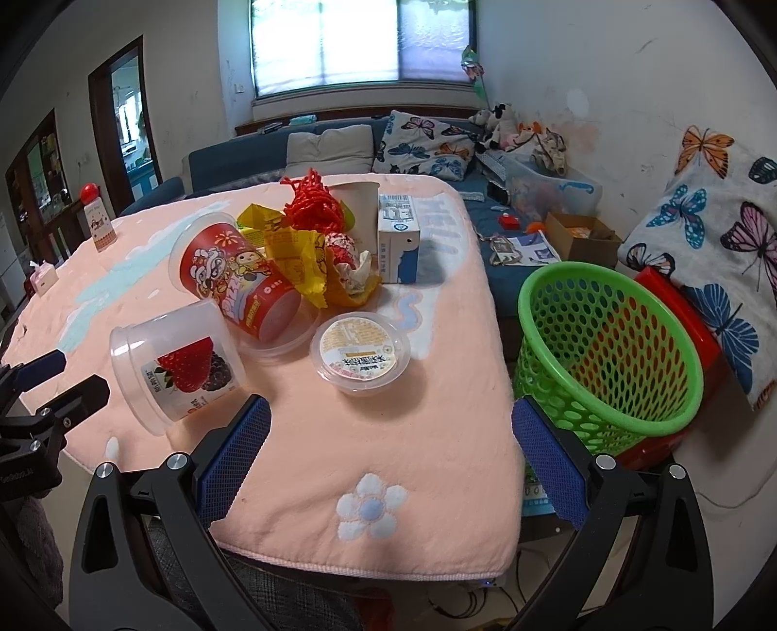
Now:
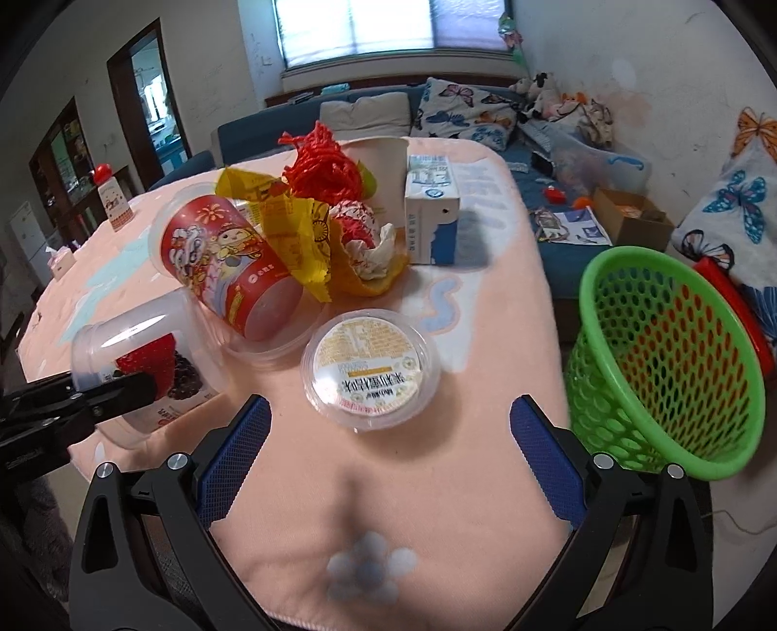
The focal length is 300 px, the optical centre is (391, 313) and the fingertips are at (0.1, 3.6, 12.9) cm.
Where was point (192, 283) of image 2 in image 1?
[212, 294]
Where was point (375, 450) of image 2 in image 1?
[366, 413]
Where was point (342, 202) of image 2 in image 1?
[330, 234]
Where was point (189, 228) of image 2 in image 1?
[209, 249]
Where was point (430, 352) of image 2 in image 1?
[402, 339]
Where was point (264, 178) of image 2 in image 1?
[277, 213]
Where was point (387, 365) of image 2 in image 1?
[372, 350]
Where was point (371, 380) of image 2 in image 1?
[362, 359]
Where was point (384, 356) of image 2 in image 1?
[370, 344]
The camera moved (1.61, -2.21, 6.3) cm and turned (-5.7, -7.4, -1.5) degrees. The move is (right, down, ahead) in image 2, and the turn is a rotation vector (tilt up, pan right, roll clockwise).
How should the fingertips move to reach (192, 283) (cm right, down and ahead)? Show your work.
Match in image 1: (212, 294)
Lens distortion: too large to triangulate
Estimated depth ≈ 17.2 cm
Right of the camera ≈ -13.7 cm
Down from the camera ≈ -2.1 cm
From the fingertips = (right, down, depth) − fingertips = (-13.7, -2.1, 17.2) − (0.1, 3.6, 12.9) = (-13.8, -5.7, 4.3) cm
If I closed now, would that point be between the fingertips? no
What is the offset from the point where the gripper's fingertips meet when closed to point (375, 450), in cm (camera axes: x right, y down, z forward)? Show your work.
Match in image 1: (366, 413)
Lens distortion: small
Without the rotation = (366, 413) rotated by (5.7, 7.4, 1.5) degrees = (403, 380)
Parallax in y = 380 − 450 = -70 px
Pixels from centre = 380 − 313 = 67 px
Depth = (focal length × move down − pixels from centre × move ahead) ÷ parallax = (300 × (-2.21) − 67 × 6.3) ÷ (-70) = (-663 − 422.1) ÷ (-70) = -1085.1 ÷ (-70) = 15.5 cm
Right of the camera ≈ -0.9 cm
Down from the camera ≈ 7.6 cm
From the fingertips = (right, down, depth) − fingertips = (-0.9, 7.6, 15.5) − (0.1, 3.6, 12.9) = (-1.0, 4.0, 2.6) cm
If I closed now, would that point be between the fingertips? no
